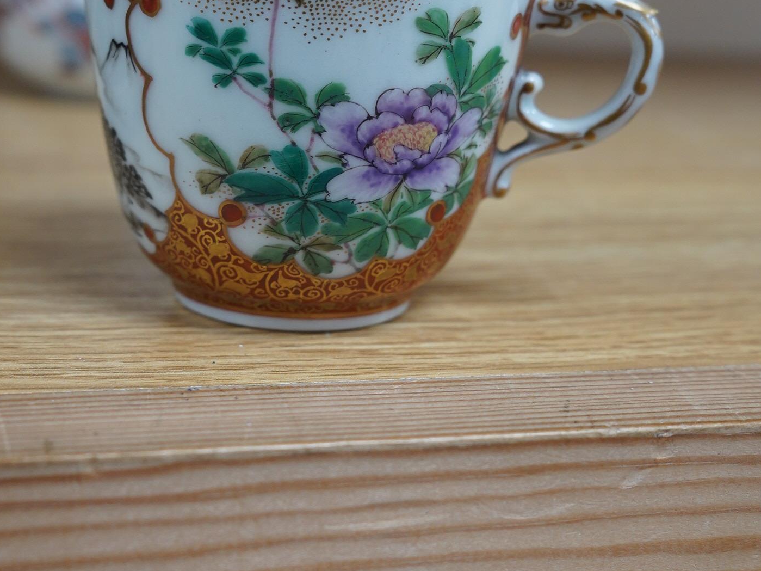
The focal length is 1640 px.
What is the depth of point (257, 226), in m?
0.268
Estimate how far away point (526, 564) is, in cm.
25.3
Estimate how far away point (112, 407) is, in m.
0.248
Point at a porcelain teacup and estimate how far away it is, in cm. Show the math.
Position in the image: (321, 93)
Endpoints: (105, 108), (655, 68)
Size in the image = √((655 - 105)² + (108 - 68)²) = 551 px
True size ≈ 8.9 cm
Distance = focal length · true size / size in the image = 1640 · 8.9 / 551 = 26.5 cm
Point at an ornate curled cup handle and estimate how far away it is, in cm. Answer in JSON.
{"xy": [601, 117], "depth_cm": 29.6}
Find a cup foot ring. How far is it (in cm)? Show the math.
Position in the image: (288, 322)
Endpoints: (180, 304), (400, 317)
Size in the image = √((400 - 180)² + (317 - 304)²) = 220 px
True size ≈ 3.8 cm
Distance = focal length · true size / size in the image = 1640 · 3.8 / 220 = 28.3 cm
